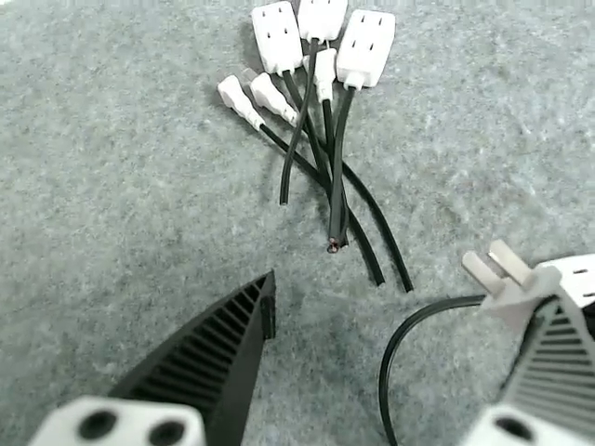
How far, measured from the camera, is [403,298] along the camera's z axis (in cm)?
22.2

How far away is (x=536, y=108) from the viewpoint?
255mm

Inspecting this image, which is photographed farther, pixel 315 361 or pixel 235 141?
pixel 235 141

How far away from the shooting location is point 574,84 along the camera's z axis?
258mm

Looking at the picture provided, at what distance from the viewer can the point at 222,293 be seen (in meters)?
0.233

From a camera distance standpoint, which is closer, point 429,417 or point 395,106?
point 429,417

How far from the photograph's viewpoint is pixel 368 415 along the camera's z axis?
0.671ft

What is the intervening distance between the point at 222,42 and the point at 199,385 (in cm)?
28.3

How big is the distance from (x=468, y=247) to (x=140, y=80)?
9.86 inches

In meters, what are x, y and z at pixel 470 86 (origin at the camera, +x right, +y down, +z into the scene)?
(0.110, -0.087, 0.267)

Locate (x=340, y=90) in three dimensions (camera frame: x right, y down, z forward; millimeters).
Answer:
(28, -89, 278)

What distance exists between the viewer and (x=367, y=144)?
26.1 centimetres

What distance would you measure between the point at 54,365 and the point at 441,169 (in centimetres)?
24.5

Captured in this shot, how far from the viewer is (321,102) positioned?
0.266 m

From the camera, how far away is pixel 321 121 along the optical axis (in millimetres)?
271

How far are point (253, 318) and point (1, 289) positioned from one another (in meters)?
0.219
